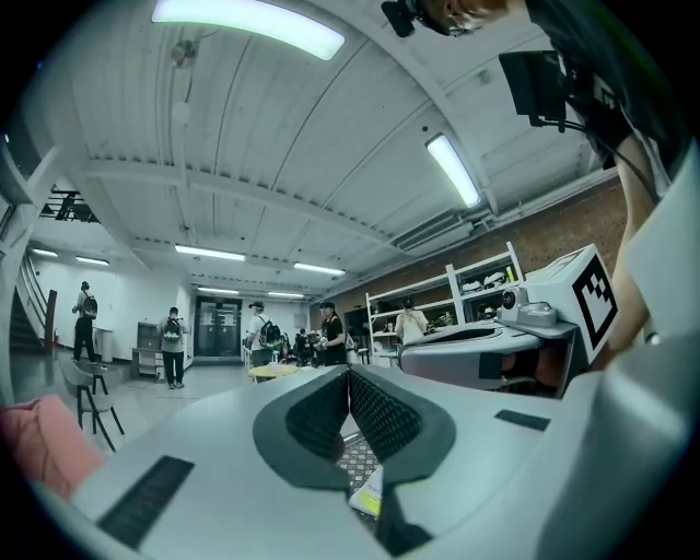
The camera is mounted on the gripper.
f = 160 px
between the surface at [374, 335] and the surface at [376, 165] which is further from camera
the surface at [374, 335]
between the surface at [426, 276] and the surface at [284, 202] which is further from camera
the surface at [426, 276]
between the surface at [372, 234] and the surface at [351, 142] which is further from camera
the surface at [372, 234]
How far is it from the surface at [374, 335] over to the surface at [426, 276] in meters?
roughly 1.76 m
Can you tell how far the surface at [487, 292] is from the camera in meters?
roughly 1.97 m
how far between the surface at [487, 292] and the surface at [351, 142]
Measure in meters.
roughly 2.63 m
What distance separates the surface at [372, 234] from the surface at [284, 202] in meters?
roughly 1.61 m
